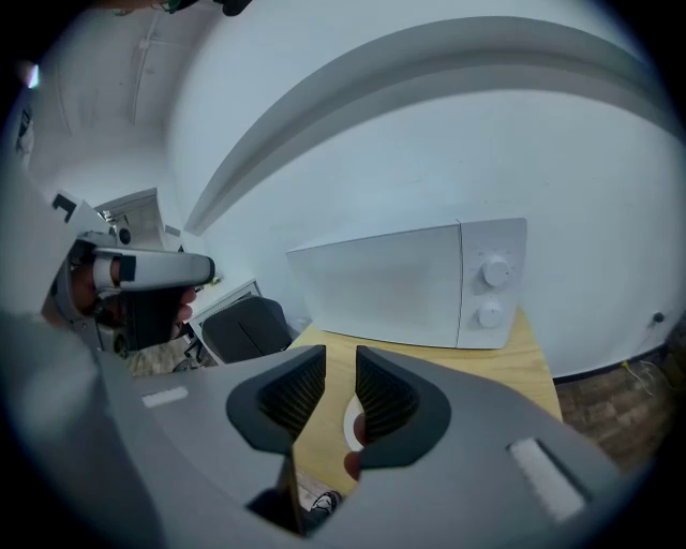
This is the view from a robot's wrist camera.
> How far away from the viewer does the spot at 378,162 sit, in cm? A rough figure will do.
Maybe 48 cm.
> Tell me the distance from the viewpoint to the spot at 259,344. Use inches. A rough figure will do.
The camera is 30 in from the spot at 259,344.
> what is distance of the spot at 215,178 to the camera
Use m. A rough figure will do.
Somewhere near 0.77 m.
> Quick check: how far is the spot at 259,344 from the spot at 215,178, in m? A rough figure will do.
Roughly 1.02 m.
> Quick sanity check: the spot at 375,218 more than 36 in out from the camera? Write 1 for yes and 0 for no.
0
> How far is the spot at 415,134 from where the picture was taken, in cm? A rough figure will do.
It's about 39 cm away.
